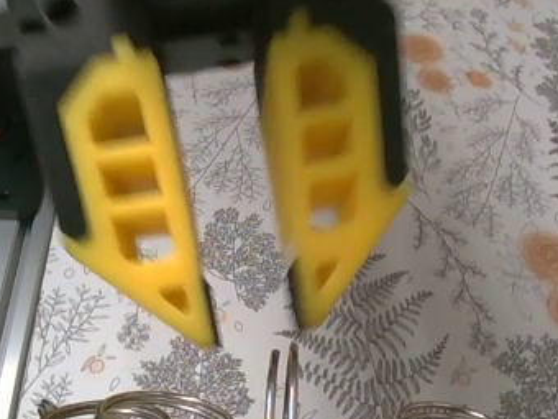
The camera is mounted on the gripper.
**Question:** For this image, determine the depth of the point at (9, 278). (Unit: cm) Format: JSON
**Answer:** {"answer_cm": 36.8}

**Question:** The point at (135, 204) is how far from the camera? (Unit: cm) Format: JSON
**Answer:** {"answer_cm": 12.9}

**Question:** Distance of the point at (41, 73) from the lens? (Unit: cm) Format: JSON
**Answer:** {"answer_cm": 12.4}

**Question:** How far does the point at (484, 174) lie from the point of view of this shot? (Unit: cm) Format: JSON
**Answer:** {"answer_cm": 46.4}

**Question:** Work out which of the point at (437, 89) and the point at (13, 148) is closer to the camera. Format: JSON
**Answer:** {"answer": "point at (13, 148)"}

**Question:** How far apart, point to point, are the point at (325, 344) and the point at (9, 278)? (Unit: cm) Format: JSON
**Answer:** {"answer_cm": 18.7}

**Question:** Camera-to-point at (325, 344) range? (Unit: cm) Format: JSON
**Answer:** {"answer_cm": 36.5}

